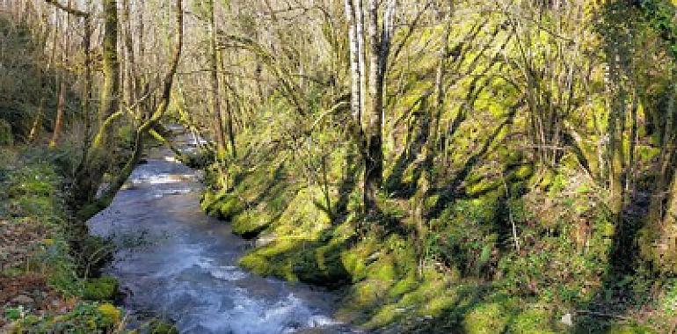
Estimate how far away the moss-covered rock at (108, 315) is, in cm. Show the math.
Edge pixels: (109, 303), (109, 327)
Actual size ≈ 27.8 cm
Size in pixels = 327 - 303 = 24 px
Focal length ≈ 570 px
Depth = focal length · actual size / size in pixels = 570 · 27.8 / 24 = 660.2 cm
